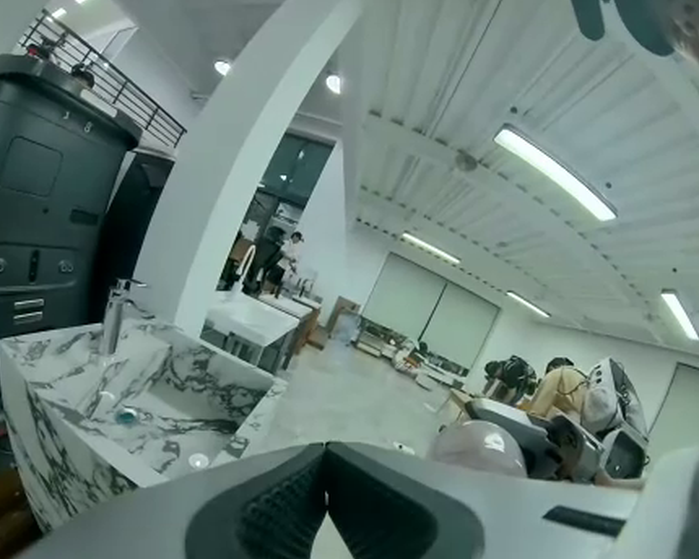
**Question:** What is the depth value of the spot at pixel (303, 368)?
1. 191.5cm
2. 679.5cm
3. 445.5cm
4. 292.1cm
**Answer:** 4. 292.1cm

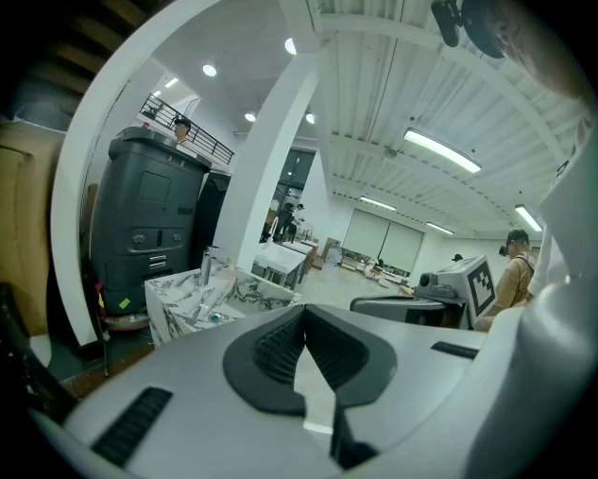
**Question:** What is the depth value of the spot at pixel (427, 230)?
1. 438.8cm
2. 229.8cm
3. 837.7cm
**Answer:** 1. 438.8cm

